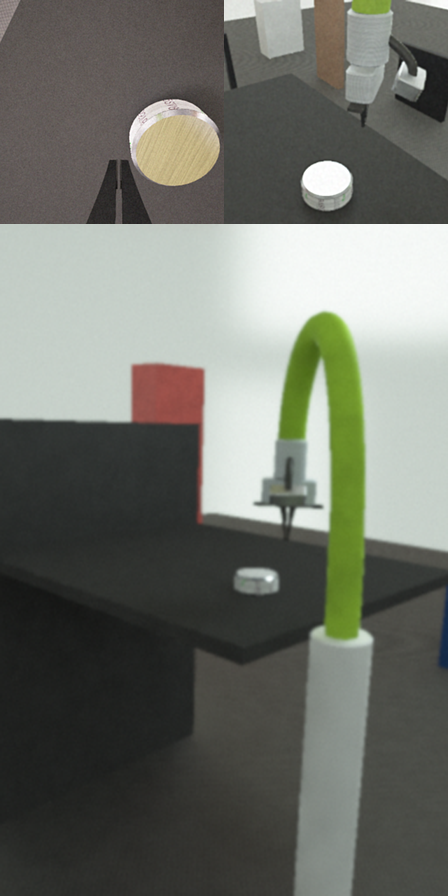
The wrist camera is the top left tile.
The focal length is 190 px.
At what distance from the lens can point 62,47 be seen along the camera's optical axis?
178 mm

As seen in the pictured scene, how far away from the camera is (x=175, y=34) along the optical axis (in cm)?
17.2

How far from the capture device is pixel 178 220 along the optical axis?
25.9 centimetres

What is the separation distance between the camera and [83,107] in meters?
0.201

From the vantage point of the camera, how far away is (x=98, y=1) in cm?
16.3

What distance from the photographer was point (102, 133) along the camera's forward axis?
0.697 ft

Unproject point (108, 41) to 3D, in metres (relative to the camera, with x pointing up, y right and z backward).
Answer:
(0.066, -0.004, -0.175)

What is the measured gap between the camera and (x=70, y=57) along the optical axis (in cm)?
18.2

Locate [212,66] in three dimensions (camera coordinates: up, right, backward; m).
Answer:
(0.044, 0.097, -0.181)

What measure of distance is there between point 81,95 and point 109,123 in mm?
42

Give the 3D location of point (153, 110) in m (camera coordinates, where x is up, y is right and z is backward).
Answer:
(0.001, 0.038, -0.179)

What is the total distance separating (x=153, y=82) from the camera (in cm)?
18.9

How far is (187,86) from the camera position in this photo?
0.190m
